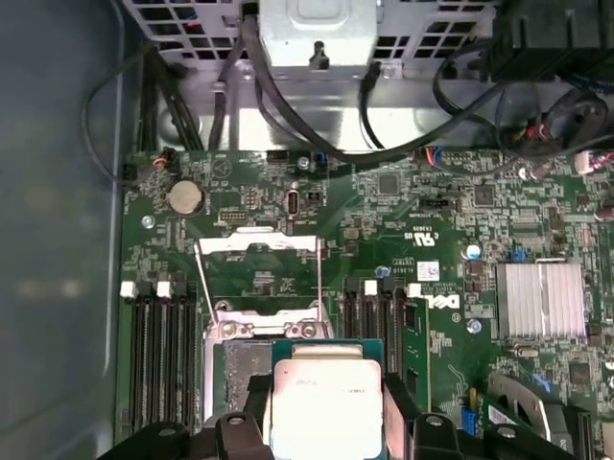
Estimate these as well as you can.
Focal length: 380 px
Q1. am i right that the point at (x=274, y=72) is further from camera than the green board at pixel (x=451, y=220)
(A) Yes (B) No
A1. B

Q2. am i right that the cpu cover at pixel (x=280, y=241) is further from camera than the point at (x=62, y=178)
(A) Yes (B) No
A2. A

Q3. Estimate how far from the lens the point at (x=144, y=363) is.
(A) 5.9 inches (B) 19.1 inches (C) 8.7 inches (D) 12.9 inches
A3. C

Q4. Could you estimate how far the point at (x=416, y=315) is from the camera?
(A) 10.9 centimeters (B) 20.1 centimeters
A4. B

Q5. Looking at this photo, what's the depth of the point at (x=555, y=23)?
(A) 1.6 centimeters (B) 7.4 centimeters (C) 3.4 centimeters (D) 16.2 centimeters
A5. D

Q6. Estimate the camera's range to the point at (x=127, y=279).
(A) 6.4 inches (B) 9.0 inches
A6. B

